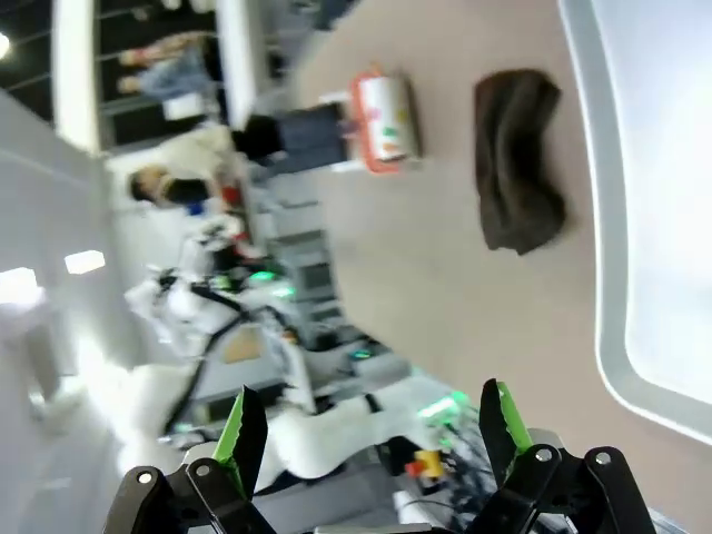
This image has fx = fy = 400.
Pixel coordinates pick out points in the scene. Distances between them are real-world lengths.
The distance from the spot at (682,165) to the spot at (288,268) is 7 feet.
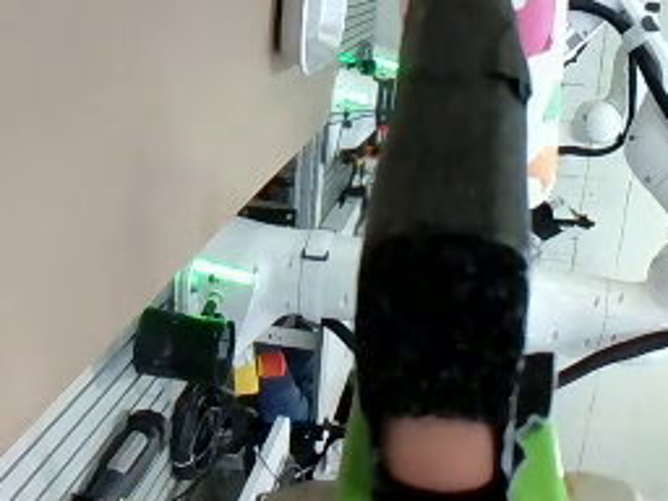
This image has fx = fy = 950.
The distance from the spot at (317,207) to the spot at (243,134) is 5 feet.
